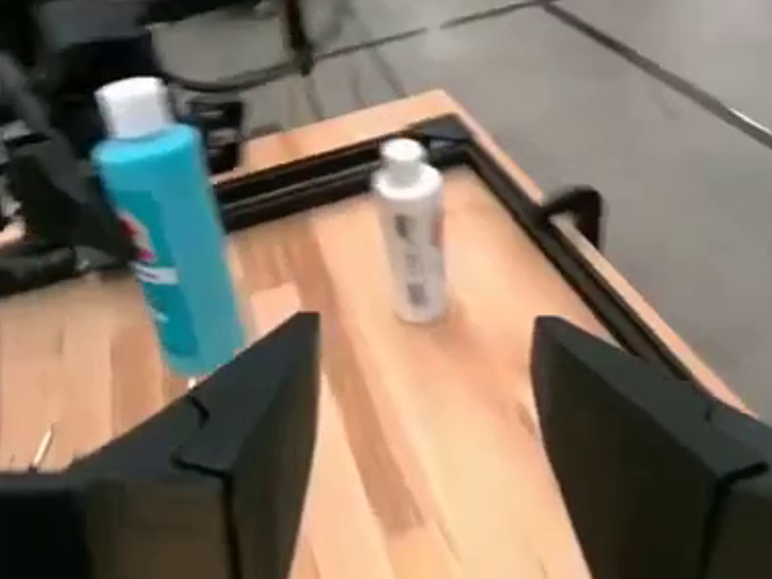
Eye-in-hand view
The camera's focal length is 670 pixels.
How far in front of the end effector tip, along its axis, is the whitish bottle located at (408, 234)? 15.0 in
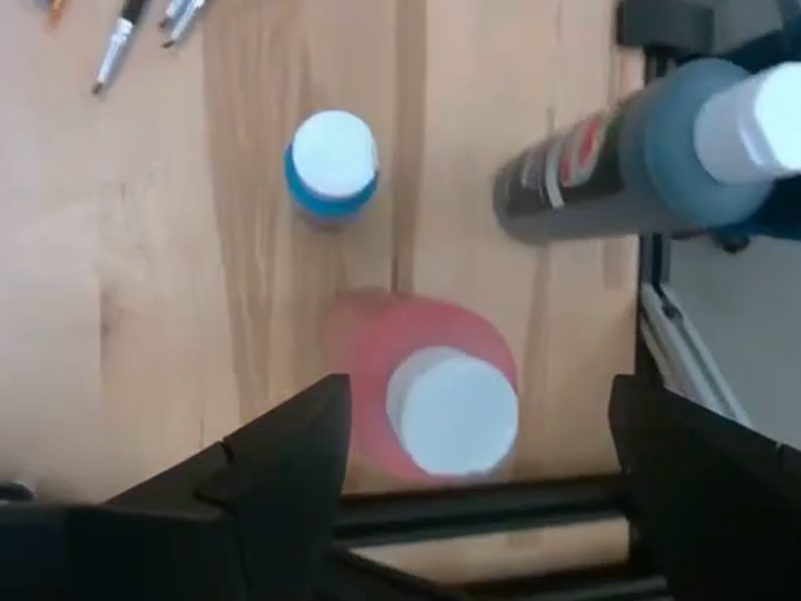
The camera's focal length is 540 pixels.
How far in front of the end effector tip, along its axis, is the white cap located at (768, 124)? 1.8 in
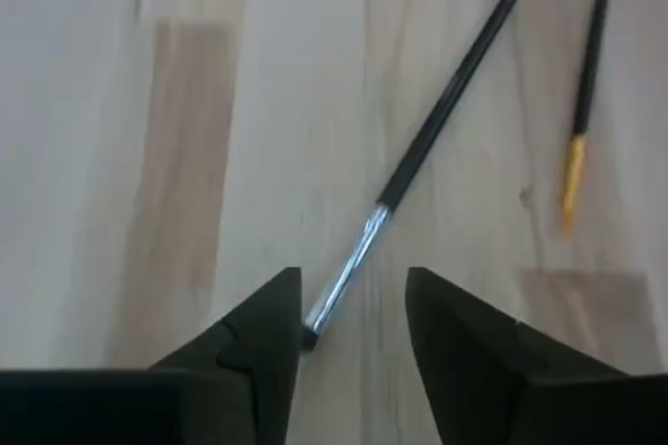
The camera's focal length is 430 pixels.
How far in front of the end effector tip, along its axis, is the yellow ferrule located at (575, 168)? 1.6 in
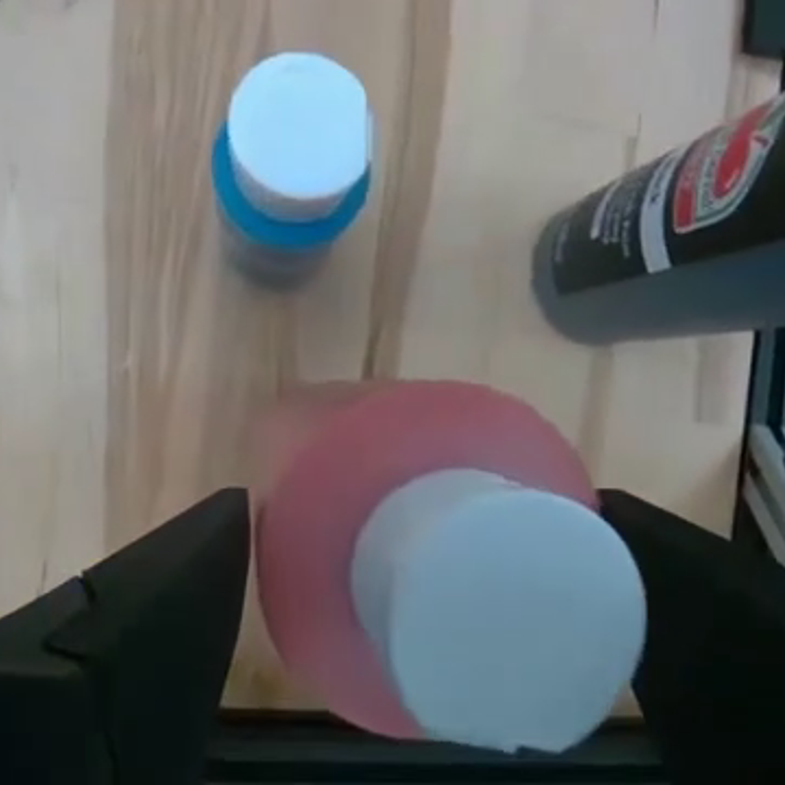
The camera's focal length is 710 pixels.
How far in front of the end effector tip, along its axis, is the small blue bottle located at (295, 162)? 1.3 in
